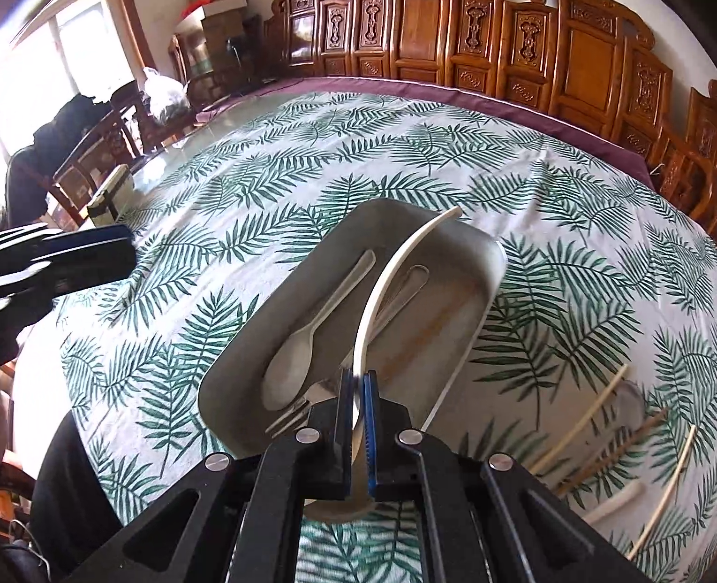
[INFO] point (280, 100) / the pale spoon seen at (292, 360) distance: 742 mm.
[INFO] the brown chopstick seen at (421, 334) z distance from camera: 207 mm.
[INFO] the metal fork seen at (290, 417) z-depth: 183 mm.
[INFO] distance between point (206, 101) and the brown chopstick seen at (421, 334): 1768 mm.
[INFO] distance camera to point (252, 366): 182 mm.
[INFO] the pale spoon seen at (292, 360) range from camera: 193 mm.
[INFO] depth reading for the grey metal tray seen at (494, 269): 189 mm.
